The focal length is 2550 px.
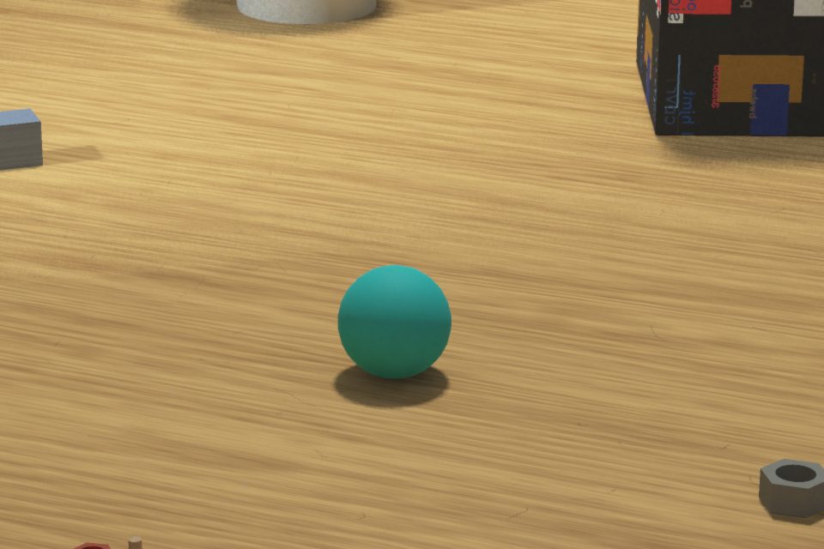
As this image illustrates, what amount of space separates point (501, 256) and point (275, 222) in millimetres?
82

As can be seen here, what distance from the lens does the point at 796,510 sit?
65.2 cm

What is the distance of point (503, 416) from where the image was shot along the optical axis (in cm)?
71.1

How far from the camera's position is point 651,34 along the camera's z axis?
968mm

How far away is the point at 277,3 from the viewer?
1093mm

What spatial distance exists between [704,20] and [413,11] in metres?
0.211

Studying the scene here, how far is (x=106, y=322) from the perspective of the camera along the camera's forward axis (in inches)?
30.51

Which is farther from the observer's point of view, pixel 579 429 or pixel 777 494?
pixel 579 429

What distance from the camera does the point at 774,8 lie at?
3.061 ft

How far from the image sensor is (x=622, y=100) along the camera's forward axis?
99.3cm

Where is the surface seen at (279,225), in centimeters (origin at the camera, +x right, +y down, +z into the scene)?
(-4.5, -1.7, 85.7)

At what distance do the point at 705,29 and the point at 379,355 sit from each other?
271 mm

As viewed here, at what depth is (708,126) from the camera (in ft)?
3.114

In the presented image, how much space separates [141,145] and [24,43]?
151 mm

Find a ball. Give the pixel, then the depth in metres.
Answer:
[394, 322], 0.716 metres

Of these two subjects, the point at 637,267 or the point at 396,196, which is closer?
the point at 637,267

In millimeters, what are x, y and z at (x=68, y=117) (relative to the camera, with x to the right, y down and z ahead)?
(-130, -60, 969)
